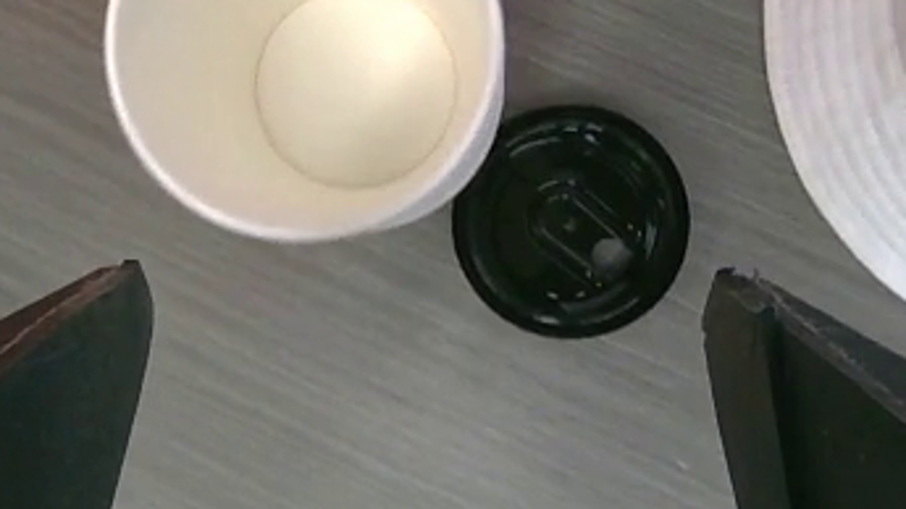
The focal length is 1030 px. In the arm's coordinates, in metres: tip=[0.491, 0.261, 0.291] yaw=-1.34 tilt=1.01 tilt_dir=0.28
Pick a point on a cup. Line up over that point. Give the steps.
Cup: pixel (305, 11)
Going straight down, the gripper lands at: (484, 308)
Gap right in the image ≈ -0.047 m
Gap up in the image ≈ 0.082 m
Image right, in the arm's axes = (cos(yaw), sin(yaw)) = (cos(-1.34), sin(-1.34)) = (0.229, -0.973)
Image up, in the arm's axes = (-sin(yaw), cos(yaw)) = (0.973, 0.229)
Move = gap right × image right + gap up × image up = -0.047 × (0.229, -0.973) + 0.082 × (0.973, 0.229) = (0.069, 0.065) m
New position = tip + move = (0.491, 0.261) + (0.069, 0.065) = (0.560, 0.326) m
Length of the move = √(0.069² + 0.065²) = 0.095 m
Lined up before moving (within 0.02 m)? 0.095 ≥ 0.02, so no
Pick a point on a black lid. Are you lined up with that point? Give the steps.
Black lid: pixel (576, 208)
Going straight down, the gripper lands at: (484, 308)
Gap right in the image ≈ 0.036 m
Gap up in the image ≈ 0.038 m
Image right, in the arm's axes = (cos(yaw), sin(yaw)) = (cos(-1.34), sin(-1.34)) = (0.229, -0.973)
Image up, in the arm's axes = (-sin(yaw), cos(yaw)) = (0.973, 0.229)
Move = gap right × image right + gap up × image up = 0.036 × (0.229, -0.973) + 0.038 × (0.973, 0.229) = (0.045, -0.026) m
New position = tip + move = (0.491, 0.261) + (0.045, -0.026) = (0.536, 0.235) m
Length of the move = √(0.045² + (-0.026)²) = 0.052 m
Lined up (within 0.02 m)? 0.052 ≥ 0.02, so no
